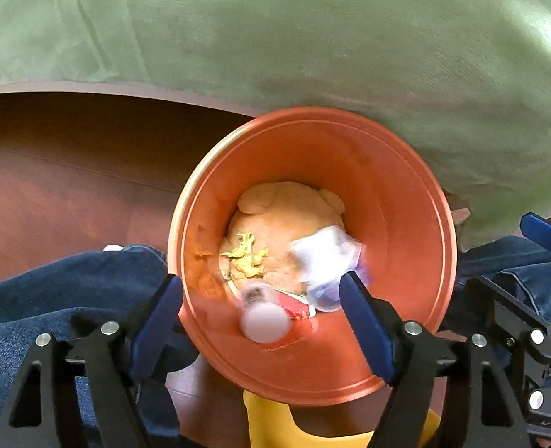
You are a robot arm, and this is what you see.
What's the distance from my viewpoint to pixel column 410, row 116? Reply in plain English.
In camera coordinates, pixel column 410, row 116 has a depth of 6.3 in.
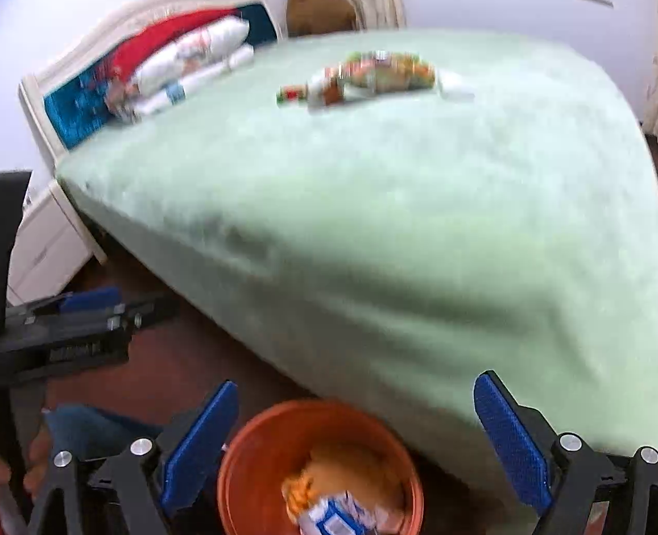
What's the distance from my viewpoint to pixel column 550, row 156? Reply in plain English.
In camera coordinates, pixel column 550, row 156 has a depth of 8.1 in.
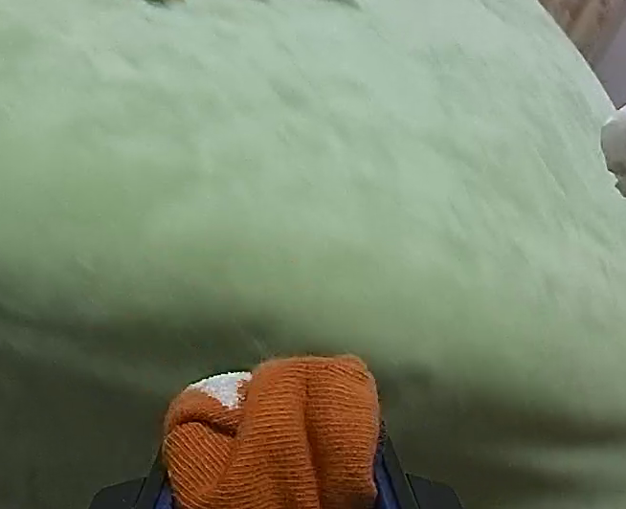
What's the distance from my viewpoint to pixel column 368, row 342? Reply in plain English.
In camera coordinates, pixel column 368, row 342 has a depth of 9.1 in.
